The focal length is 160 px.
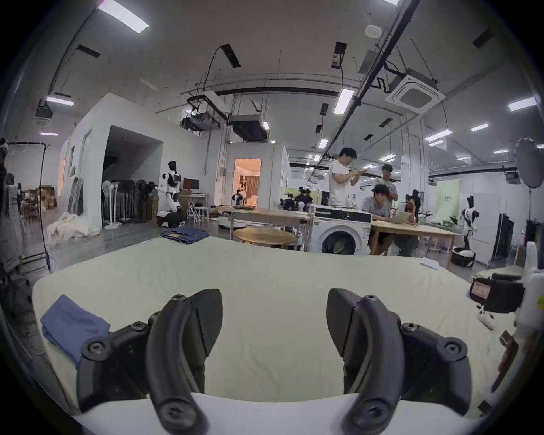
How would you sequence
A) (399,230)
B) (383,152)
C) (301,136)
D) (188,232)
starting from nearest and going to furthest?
(188,232) → (399,230) → (383,152) → (301,136)

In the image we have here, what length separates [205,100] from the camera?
137.35 inches

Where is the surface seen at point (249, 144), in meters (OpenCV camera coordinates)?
(-0.930, -3.051, 6.159)

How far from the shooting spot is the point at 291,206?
283.2cm

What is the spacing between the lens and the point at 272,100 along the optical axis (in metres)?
5.752

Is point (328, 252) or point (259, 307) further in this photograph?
point (328, 252)

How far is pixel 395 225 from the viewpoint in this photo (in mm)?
1499

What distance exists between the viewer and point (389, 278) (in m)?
0.611

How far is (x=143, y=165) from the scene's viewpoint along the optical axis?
3.936 m

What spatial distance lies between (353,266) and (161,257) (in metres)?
0.970

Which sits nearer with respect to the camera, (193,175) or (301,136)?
(193,175)

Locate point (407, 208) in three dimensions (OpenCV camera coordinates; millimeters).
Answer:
(2049, -140, 1895)

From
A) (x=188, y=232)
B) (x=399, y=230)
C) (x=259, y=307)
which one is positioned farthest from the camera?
(x=399, y=230)

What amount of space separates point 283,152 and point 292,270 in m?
6.179

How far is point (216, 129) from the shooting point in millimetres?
5483

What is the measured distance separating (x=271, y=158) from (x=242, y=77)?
3289 mm

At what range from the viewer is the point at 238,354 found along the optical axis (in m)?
0.249

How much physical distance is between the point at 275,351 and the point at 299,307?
180 millimetres

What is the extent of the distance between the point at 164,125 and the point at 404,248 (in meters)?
6.352

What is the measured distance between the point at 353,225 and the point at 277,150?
5515 mm

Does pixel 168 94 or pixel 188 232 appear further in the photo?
pixel 168 94

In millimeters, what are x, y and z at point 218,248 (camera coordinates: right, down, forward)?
(-309, 174, 879)

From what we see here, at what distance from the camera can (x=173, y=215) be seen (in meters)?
3.149
